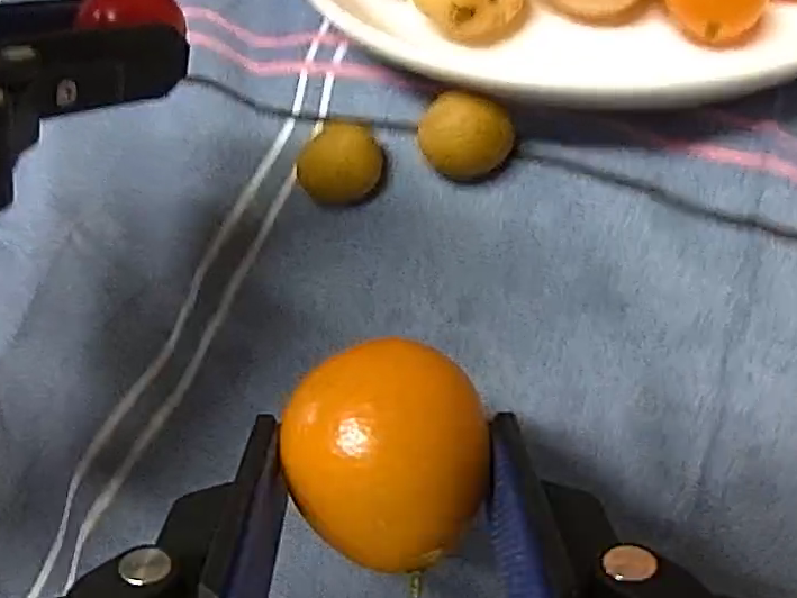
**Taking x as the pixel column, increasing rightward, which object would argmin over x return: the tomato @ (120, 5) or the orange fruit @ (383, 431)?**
the tomato

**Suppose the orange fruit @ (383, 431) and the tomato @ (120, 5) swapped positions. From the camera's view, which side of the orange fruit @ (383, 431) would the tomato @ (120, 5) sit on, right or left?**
right

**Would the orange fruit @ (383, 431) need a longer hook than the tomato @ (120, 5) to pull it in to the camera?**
no

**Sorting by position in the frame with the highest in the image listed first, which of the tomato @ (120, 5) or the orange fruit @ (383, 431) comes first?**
the tomato

